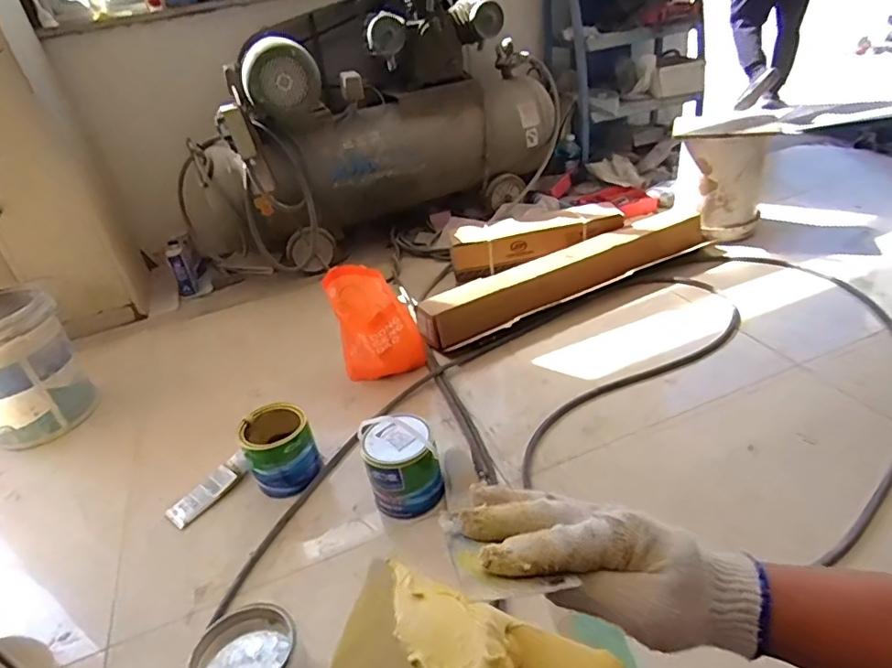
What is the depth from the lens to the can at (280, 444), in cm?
127.8
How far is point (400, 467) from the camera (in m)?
1.095
